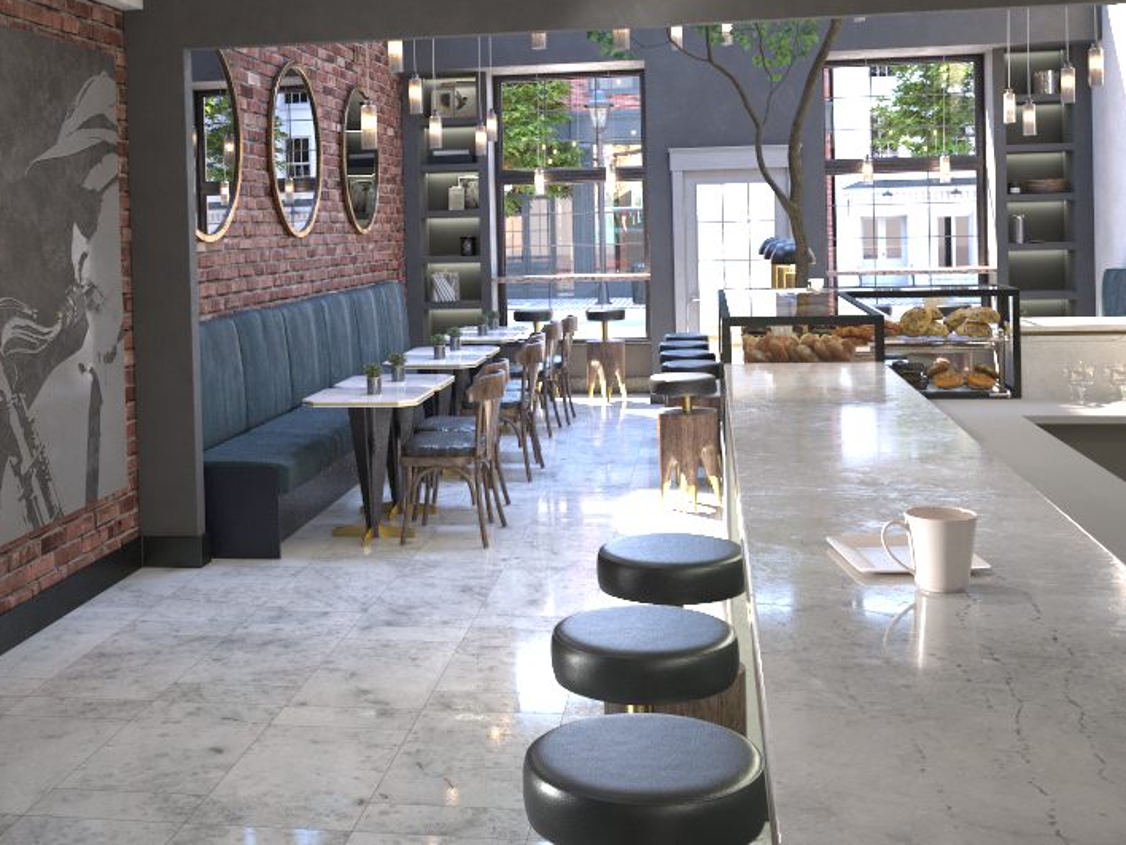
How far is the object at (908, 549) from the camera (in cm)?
190.2
